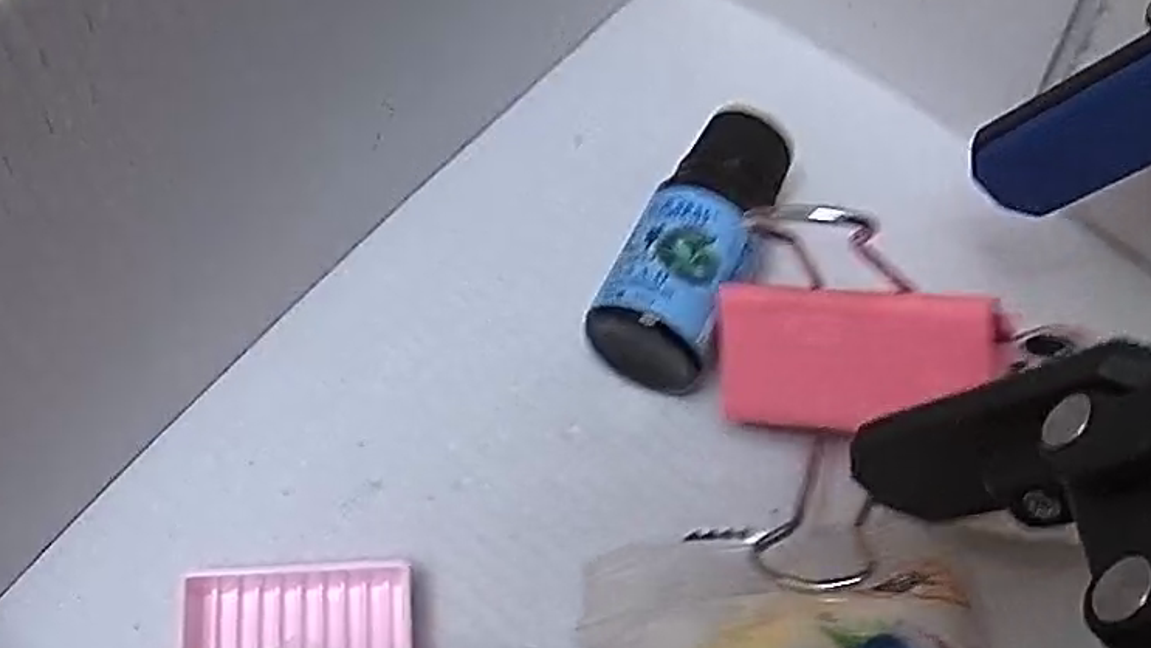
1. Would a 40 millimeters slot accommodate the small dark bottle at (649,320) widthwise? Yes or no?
Yes.
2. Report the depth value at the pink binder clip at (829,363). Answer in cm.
About 19.3 centimeters.
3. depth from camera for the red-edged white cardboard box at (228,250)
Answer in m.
0.212 meters, roughly.
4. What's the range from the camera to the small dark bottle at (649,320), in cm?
20.5 centimeters.
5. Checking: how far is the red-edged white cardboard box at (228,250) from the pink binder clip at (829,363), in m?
approx 0.111 meters
